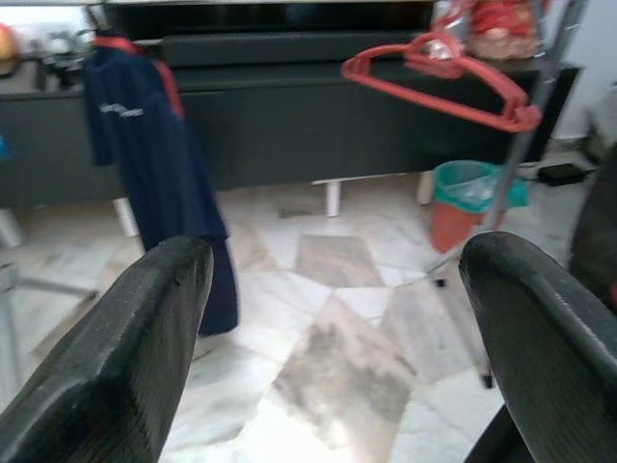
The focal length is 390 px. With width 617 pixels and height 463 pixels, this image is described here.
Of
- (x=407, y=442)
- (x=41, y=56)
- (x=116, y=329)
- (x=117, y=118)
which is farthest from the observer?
(x=41, y=56)

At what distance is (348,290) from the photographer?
47.06 inches

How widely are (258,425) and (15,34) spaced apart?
1.370 metres

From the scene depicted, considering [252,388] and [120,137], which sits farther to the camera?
[252,388]

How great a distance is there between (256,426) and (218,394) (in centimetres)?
12.6

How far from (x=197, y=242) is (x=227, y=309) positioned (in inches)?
31.69

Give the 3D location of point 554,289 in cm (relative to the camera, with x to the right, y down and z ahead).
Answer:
(4.3, 1.1, 6.9)

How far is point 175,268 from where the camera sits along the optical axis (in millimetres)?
78

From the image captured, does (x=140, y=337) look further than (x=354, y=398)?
No

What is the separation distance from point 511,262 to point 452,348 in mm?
1058

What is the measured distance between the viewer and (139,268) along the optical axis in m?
0.076

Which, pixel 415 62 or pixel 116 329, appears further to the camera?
pixel 415 62

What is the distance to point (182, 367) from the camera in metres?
0.082

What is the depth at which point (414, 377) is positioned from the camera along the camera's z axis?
38.19 inches

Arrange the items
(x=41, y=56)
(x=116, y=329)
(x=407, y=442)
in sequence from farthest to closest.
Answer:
(x=41, y=56)
(x=407, y=442)
(x=116, y=329)

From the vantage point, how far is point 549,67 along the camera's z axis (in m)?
0.682

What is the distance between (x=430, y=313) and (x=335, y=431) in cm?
44.3

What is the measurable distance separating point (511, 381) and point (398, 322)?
1.068 meters

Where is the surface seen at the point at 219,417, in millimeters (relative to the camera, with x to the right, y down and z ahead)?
(-216, 429, 887)

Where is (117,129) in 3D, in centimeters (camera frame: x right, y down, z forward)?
(-32.0, -16.4, 63.0)

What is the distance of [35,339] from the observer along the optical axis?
40.61 inches

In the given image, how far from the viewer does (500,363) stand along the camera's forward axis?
8.3cm

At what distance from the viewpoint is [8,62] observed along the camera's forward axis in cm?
114.3
